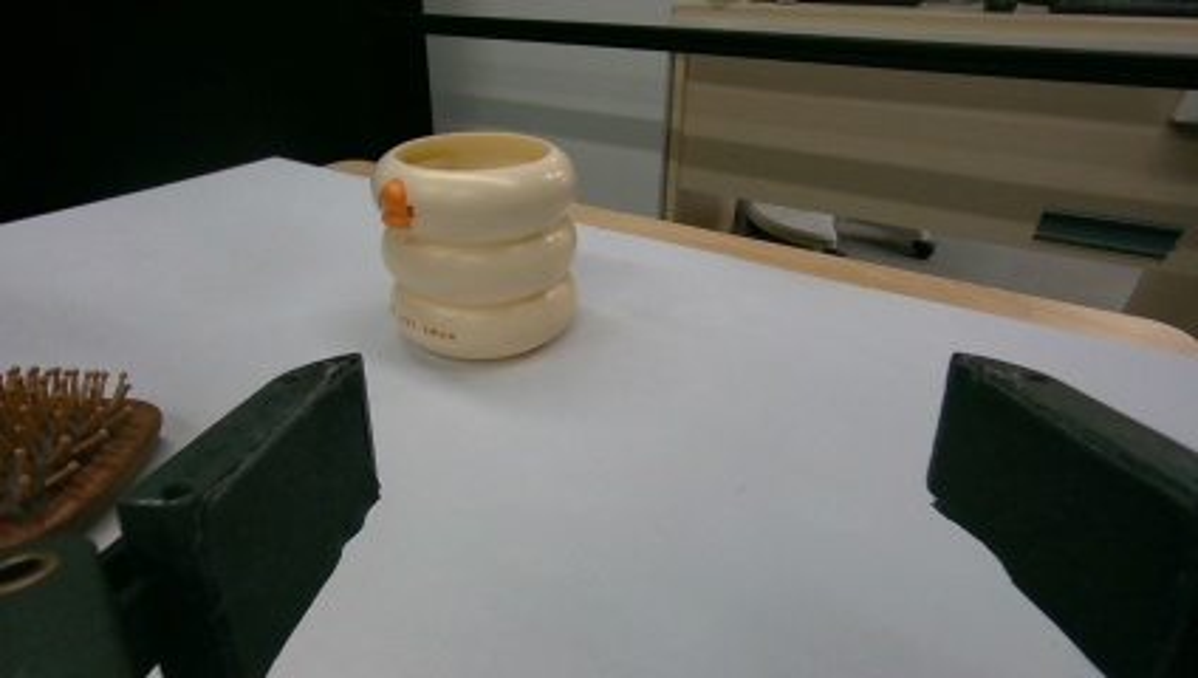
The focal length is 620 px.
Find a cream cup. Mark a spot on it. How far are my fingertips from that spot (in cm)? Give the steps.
Where the fingertips would meet: at (645, 374), depth ≈ 11.2 cm
Cream cup: at (456, 275), depth ≈ 29.0 cm
Forward = object depth - fingertip depth = 29.0 - 11.2 = 17.8 cm
Right of the fingertips ≈ -7.5 cm
Down from the fingertips ≈ -3.6 cm
Straight-line distance = √(forward² + right² + down²) = √(17.8² + (-7.5)² + (-3.6)²) = 19.6 cm
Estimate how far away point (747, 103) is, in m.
1.380
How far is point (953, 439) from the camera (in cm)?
8.9
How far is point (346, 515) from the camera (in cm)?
8.3
